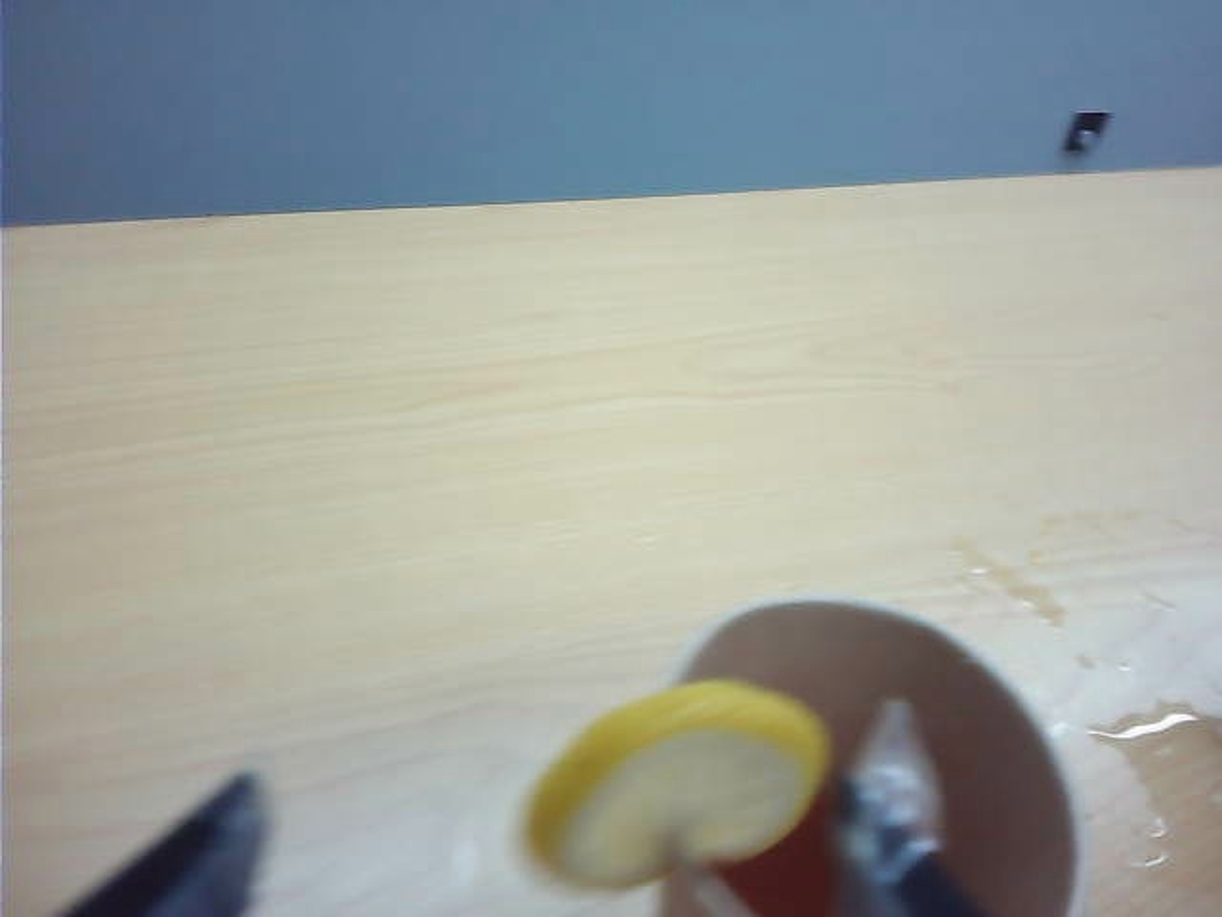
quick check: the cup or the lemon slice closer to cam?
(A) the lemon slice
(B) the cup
A
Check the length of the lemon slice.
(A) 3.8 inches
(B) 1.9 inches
B
